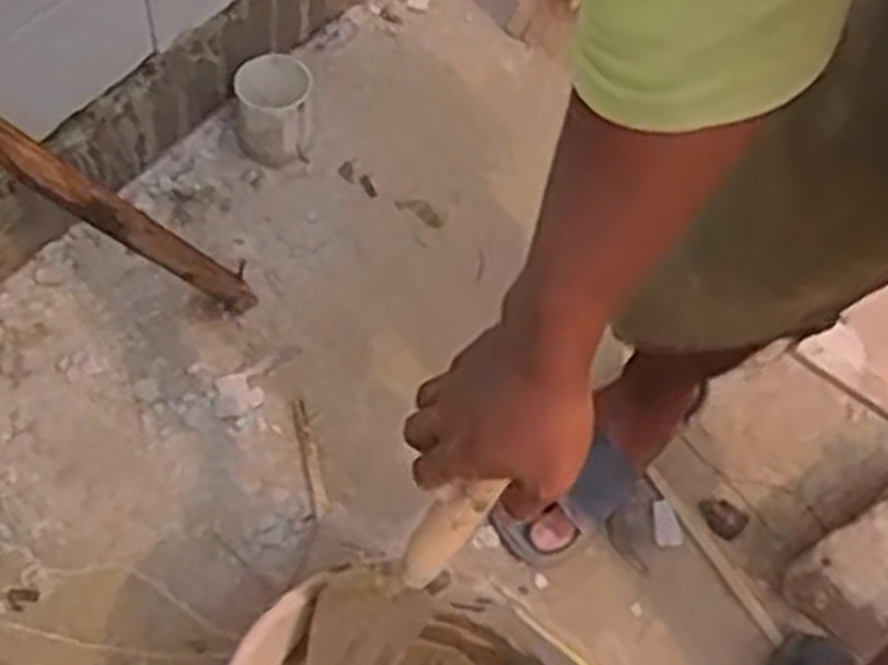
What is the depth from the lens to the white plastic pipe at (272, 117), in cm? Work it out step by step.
Opposite edges: (272, 53), (272, 168)
Actual size across the line of sight ~ 13.8 cm
Size in the image = 168 - 53 = 115 px
Focal length ~ 1110 px
Depth = focal length * actual size / size in the image = 1110 * 13.8 / 115 = 133.2 cm
